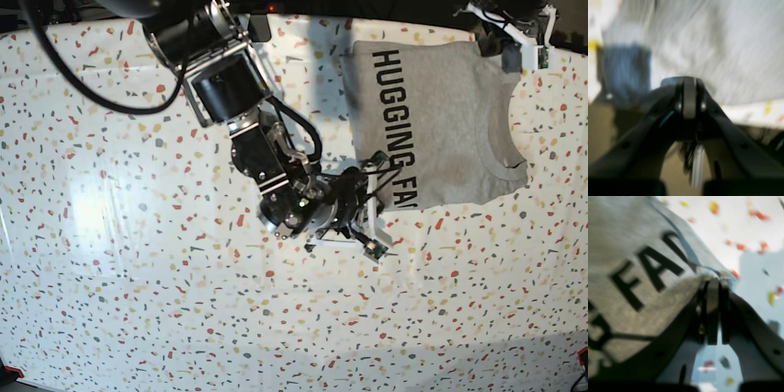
Q1. What's the depth of the cloth at x=596, y=264 in this frame? Use a full sentence.
A1. The cloth at x=596, y=264 has a depth from the camera of 0.142 meters.

Q2. The cloth at x=596, y=264 and the spot at x=626, y=244: distance? Use a full sentence.
A2. As the crow flies, the cloth at x=596, y=264 to the spot at x=626, y=244 is 0.030 meters.

Q3. Camera-to-spot at x=709, y=367 range? Use a full sentence.
A3. The camera is separated from the spot at x=709, y=367 by 0.132 meters.

